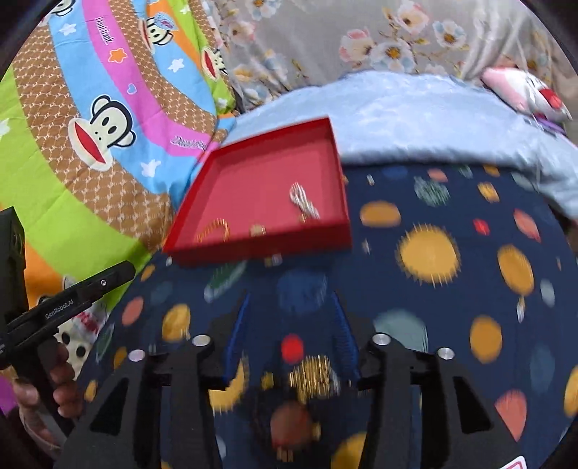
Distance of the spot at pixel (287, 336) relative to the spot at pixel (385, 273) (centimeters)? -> 10.7
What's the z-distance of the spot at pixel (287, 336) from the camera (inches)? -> 7.3
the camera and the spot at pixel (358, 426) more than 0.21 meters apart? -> no
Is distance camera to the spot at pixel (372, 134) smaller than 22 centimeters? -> no
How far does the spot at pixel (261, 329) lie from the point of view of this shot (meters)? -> 0.197
